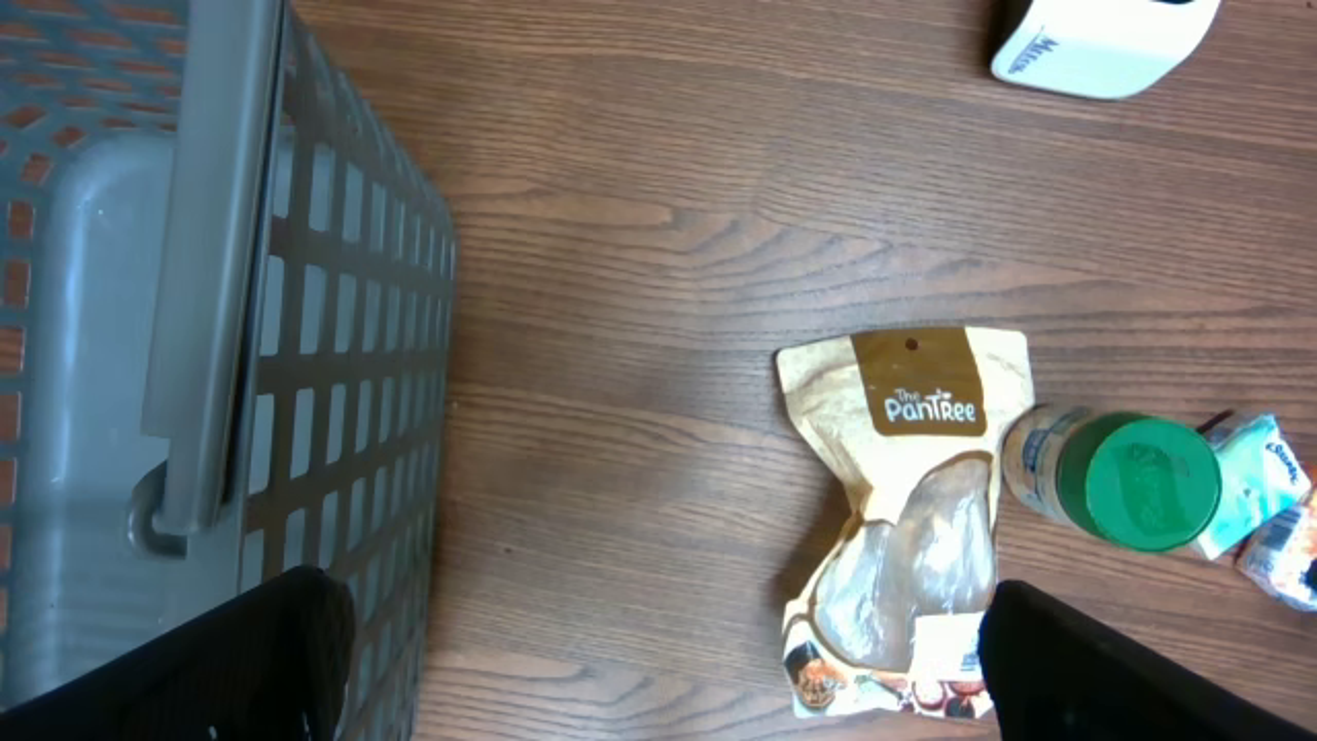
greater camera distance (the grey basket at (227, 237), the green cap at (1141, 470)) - the green cap
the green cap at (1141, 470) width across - 7.4 centimeters
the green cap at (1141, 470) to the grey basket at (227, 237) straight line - 37.8 centimeters
